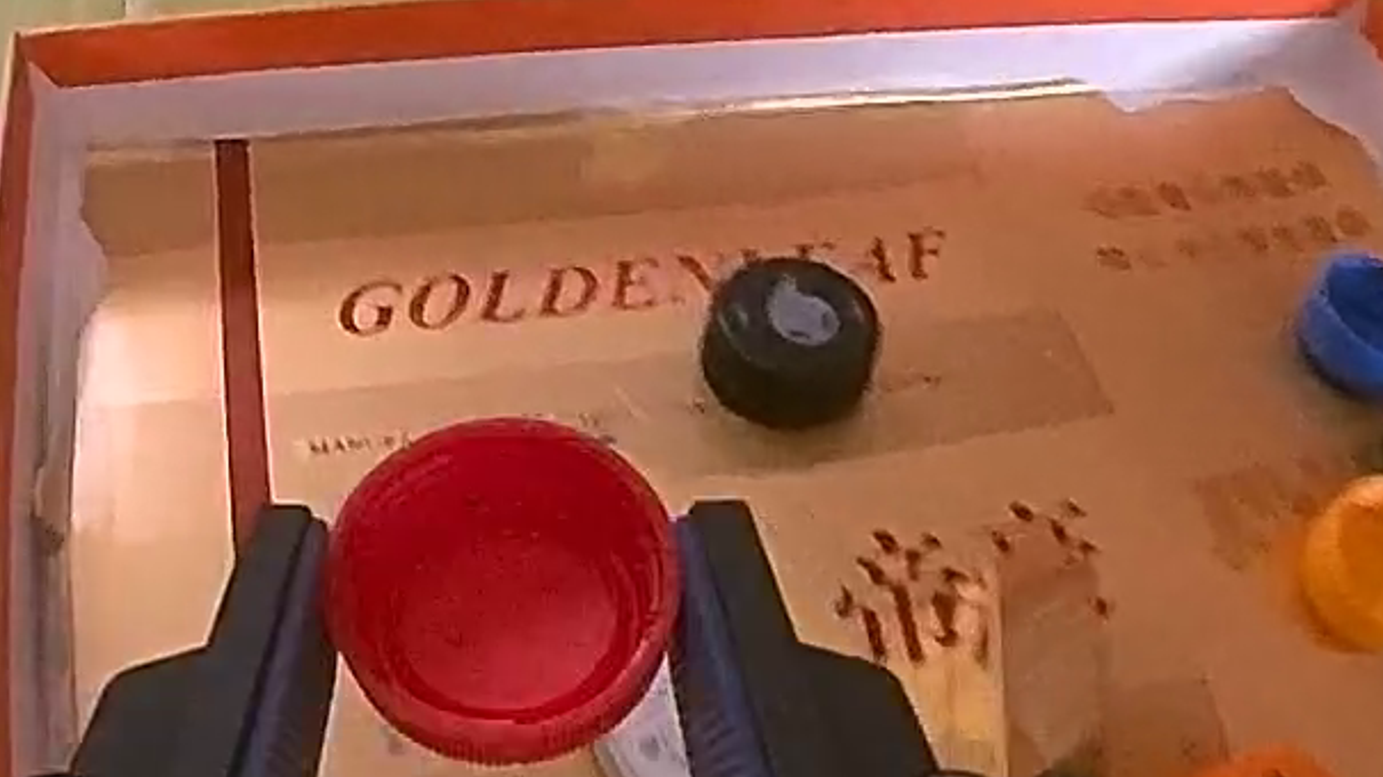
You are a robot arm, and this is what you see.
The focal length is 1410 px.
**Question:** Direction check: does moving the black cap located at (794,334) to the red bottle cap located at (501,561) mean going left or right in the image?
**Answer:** Left

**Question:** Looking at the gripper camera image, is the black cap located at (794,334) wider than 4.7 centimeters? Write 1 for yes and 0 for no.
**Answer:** 0

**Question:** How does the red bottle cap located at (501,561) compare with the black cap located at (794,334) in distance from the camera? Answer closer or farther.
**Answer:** Closer

